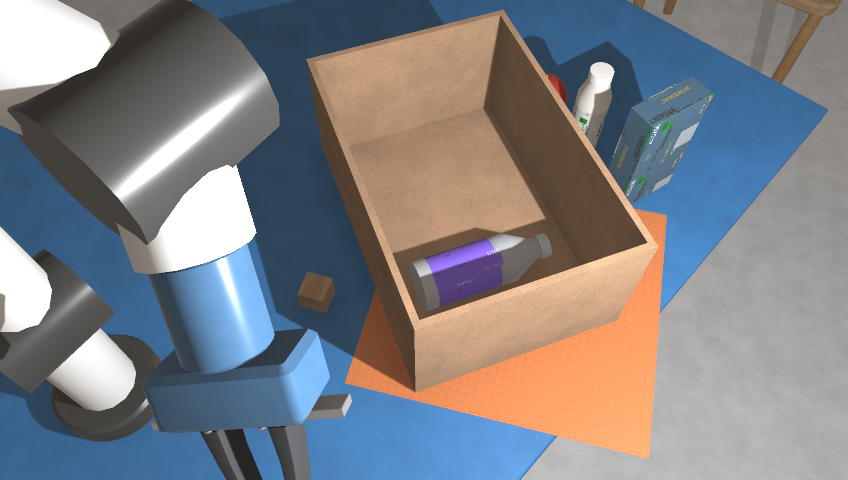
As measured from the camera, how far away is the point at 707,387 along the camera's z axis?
4.798 ft

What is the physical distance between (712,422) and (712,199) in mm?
703

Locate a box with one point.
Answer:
[657, 137]

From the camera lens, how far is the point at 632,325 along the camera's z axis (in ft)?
2.68

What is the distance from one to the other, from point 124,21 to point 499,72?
63.31 inches

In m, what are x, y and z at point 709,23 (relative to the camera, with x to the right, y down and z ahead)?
(0.880, -0.667, 2.085)

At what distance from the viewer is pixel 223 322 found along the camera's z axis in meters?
0.36

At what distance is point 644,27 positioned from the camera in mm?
1100

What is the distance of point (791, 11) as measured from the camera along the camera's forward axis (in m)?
2.12

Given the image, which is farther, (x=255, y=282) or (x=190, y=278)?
(x=255, y=282)

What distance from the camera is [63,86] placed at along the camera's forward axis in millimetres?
303

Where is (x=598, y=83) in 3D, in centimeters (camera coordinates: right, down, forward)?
(21.9, -19.7, 85.0)

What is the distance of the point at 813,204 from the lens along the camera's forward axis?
5.649 feet

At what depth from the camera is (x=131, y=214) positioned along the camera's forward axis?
1.009 ft

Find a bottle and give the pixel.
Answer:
[475,267]

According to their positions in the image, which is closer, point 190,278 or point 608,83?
point 190,278

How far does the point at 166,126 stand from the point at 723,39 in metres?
2.09

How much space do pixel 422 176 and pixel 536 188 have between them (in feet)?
0.51
